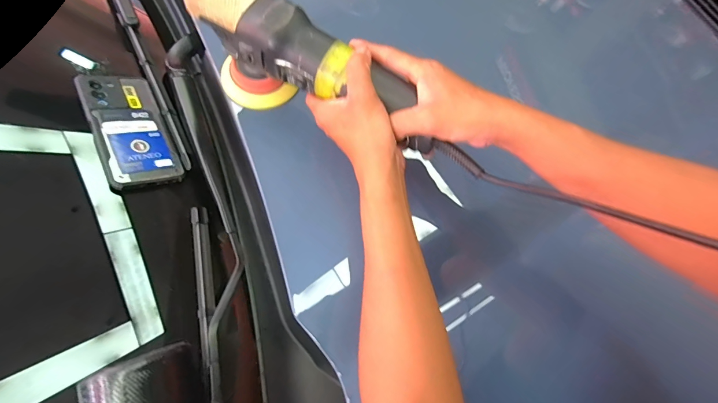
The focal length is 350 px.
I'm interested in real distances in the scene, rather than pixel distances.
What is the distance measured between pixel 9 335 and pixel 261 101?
4.917 ft

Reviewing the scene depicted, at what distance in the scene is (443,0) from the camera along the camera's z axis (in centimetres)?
181.6

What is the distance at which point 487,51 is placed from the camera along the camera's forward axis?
174.4cm

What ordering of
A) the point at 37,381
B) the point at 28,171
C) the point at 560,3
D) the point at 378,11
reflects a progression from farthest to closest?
the point at 378,11 → the point at 28,171 → the point at 560,3 → the point at 37,381

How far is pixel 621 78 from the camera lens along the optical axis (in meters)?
1.259

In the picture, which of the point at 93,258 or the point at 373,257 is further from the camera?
the point at 93,258

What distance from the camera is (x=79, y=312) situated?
4.973ft

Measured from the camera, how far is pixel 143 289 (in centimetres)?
174.1

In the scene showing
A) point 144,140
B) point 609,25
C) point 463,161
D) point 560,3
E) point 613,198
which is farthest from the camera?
point 560,3

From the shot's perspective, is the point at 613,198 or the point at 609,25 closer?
the point at 613,198

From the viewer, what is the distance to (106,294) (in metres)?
1.663

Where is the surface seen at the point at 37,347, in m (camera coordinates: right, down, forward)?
(-1.181, 0.539, 1.273)

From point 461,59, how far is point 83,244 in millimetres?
2183

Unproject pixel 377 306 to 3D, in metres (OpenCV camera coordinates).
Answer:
(0.015, 0.089, 0.293)

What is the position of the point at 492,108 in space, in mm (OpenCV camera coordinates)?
(121, -84, 314)

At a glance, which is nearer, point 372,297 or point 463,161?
point 372,297

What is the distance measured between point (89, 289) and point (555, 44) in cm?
238.5

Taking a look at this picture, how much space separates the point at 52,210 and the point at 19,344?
2.264ft

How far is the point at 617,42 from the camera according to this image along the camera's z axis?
119.3 cm

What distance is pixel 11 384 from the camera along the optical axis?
102.6 centimetres

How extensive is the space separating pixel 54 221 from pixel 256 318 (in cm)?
182.3

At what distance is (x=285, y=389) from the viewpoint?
0.391 metres

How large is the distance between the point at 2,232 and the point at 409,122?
1.915 metres
